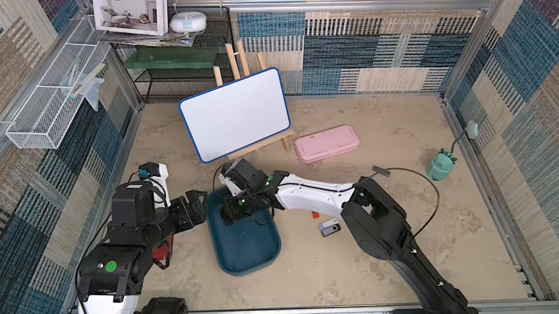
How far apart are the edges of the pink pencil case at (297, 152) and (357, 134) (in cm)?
21.4
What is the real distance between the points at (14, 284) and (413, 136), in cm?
115.4
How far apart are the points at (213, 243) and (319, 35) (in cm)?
71.9
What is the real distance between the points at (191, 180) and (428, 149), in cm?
78.0
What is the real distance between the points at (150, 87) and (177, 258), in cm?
61.0
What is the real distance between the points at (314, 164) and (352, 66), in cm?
39.6
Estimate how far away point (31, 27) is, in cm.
75.0
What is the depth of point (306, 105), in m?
1.22
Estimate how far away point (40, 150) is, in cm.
77.1
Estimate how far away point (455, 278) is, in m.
0.83
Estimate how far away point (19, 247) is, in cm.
70.6
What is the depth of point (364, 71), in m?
1.20
